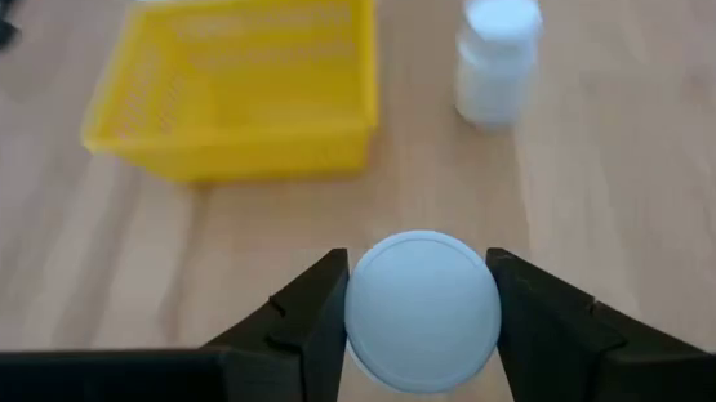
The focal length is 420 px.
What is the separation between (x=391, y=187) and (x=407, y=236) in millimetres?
146

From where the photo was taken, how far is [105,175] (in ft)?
0.929

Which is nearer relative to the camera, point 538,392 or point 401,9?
point 538,392

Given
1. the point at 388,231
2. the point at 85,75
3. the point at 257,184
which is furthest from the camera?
the point at 85,75

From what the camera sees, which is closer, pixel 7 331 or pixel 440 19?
pixel 7 331

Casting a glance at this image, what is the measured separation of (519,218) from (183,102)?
9.18 inches

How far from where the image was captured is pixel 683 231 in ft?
0.688

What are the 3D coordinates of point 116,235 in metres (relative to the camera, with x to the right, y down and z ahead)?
(-0.147, 0.021, 0.261)

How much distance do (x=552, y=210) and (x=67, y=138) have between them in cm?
32.7

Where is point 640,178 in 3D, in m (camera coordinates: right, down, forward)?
(0.158, -0.013, 0.226)

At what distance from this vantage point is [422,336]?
0.309 feet

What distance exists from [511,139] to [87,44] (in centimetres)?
34.4

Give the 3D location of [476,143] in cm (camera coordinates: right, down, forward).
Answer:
(7.2, -3.5, 25.2)

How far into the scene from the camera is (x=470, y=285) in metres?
0.096

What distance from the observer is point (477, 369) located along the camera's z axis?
90 millimetres

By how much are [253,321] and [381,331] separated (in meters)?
0.037

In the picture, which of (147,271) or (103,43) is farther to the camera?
(103,43)

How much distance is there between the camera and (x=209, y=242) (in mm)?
249

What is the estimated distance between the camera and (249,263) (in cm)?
23.9

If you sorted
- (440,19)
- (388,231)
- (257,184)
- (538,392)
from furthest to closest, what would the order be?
(440,19) → (257,184) → (388,231) → (538,392)

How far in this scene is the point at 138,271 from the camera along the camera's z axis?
0.247 m

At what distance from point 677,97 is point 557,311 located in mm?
254

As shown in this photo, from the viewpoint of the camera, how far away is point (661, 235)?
8.30 inches
